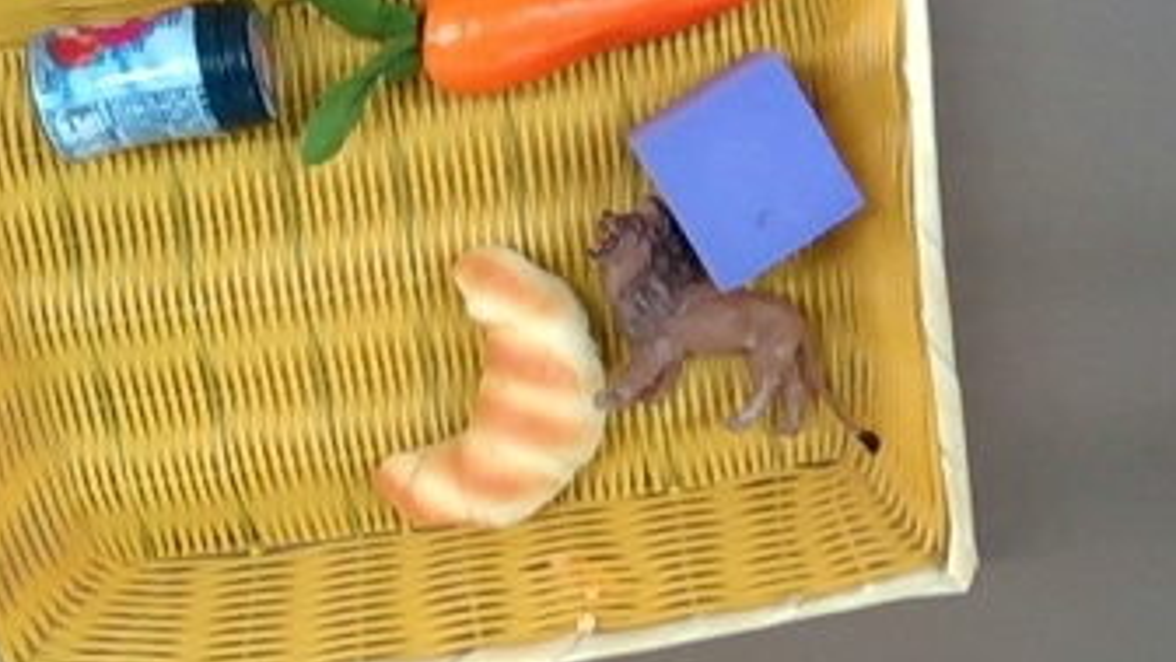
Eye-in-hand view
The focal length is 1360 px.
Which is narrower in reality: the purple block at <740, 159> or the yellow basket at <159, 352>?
The purple block

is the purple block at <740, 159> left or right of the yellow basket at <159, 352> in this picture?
Right

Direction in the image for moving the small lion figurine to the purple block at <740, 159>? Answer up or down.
Up

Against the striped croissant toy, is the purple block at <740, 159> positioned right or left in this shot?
Right

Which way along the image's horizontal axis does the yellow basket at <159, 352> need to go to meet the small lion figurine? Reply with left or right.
Right

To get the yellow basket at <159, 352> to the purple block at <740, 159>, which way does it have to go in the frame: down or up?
Up

